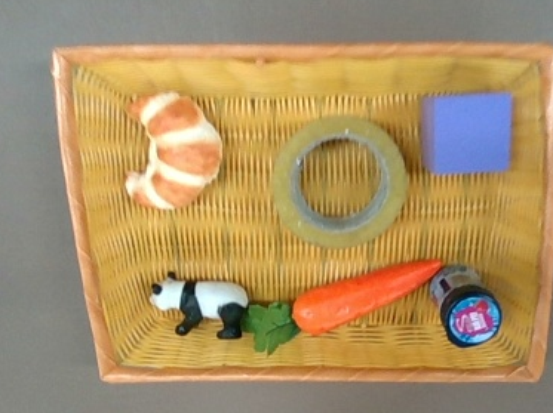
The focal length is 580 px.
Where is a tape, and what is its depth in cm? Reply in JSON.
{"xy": [362, 225], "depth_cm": 48.5}
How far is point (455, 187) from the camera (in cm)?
52.3
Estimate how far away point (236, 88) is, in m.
0.49
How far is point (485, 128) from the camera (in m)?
0.45
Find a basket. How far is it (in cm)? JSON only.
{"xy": [488, 221], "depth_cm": 52.8}
